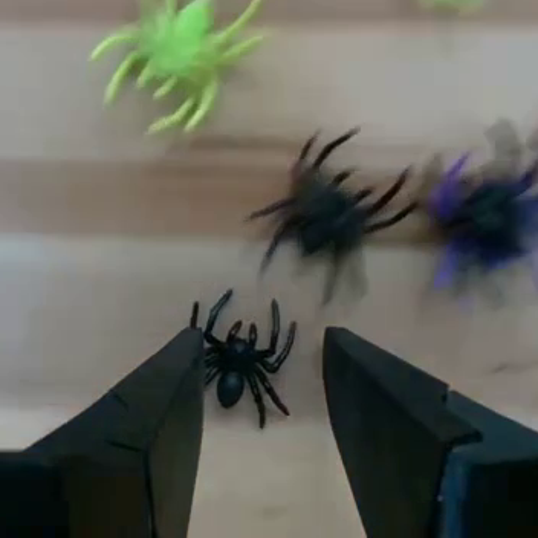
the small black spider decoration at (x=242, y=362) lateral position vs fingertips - 0.6 centimeters left
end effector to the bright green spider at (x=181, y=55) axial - 1.2 centimeters
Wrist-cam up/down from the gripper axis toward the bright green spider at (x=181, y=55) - Up
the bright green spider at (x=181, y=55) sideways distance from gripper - 1.9 centimeters left
